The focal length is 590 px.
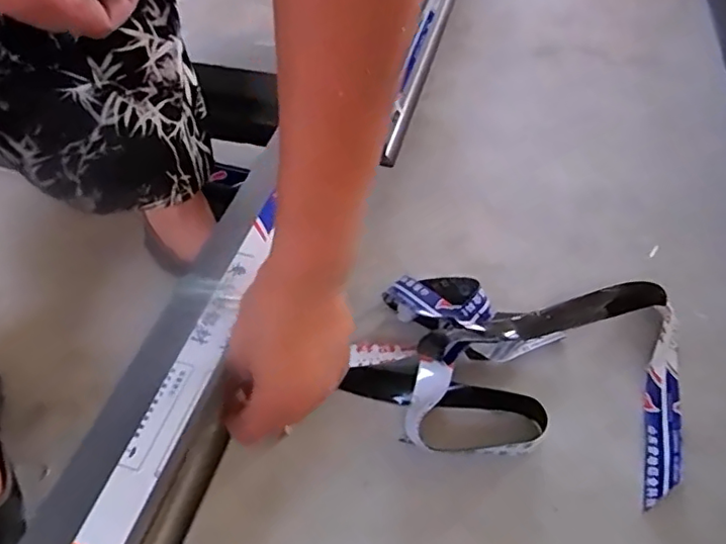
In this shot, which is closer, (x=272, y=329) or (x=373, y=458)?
(x=272, y=329)

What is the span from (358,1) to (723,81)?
925 mm

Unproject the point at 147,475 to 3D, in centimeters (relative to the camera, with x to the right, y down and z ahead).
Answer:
(-11.9, 11.3, 32.6)

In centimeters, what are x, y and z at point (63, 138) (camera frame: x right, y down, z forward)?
(-25.9, -11.6, 50.9)

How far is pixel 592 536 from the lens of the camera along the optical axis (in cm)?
48.6

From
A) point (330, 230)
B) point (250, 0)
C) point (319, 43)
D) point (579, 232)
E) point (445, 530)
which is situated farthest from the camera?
point (250, 0)

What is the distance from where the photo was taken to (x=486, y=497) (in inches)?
20.10

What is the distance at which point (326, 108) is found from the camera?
0.863 feet

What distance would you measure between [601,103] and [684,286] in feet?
1.208

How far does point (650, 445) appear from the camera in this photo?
0.537 metres

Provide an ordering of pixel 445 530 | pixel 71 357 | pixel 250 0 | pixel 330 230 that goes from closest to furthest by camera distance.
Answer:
pixel 330 230
pixel 445 530
pixel 71 357
pixel 250 0

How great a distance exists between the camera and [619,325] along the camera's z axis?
2.036ft

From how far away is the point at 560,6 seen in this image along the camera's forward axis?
3.750 feet

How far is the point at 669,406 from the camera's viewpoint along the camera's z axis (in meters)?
0.560

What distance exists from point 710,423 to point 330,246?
455 mm

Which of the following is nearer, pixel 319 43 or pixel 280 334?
pixel 319 43

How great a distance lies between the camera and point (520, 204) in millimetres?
731

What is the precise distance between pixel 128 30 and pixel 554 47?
794 mm

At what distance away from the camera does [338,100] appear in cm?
26.0

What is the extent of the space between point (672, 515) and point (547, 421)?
4.79 inches

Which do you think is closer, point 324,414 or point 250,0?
point 324,414

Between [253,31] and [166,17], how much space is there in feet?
3.002

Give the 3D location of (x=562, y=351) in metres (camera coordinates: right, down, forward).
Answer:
(0.204, 0.081, 0.604)
